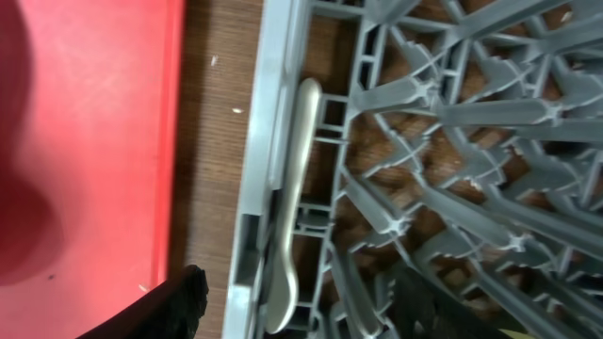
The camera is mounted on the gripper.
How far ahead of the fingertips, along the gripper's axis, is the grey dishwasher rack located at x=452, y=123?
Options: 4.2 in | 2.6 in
4.2 in
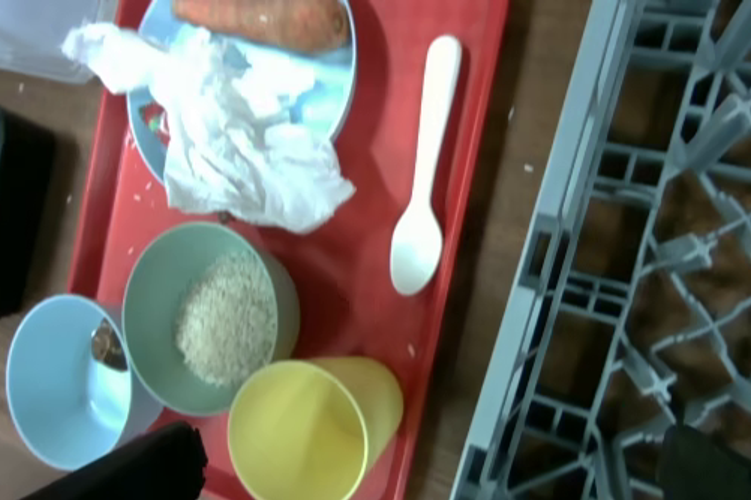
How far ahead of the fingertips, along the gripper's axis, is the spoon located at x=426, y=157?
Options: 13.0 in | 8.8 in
8.8 in
